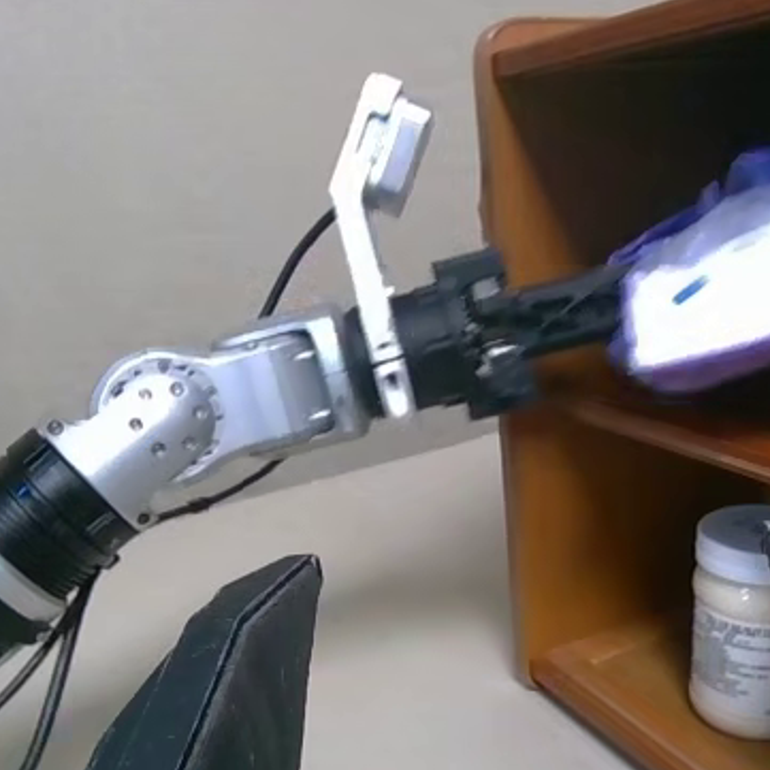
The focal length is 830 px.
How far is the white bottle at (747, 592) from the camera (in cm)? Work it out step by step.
Actual span ≈ 10.8 cm
Edges: (746, 506), (749, 736)
Apparent span = √((749 − 746)² + (736 − 506)²) = 230 px
Depth = focal length × actual span / apparent span = 830 × 10.8 / 230 = 39.0 cm
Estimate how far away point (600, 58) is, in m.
0.33
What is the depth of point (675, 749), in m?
0.37
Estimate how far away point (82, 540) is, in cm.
30.4
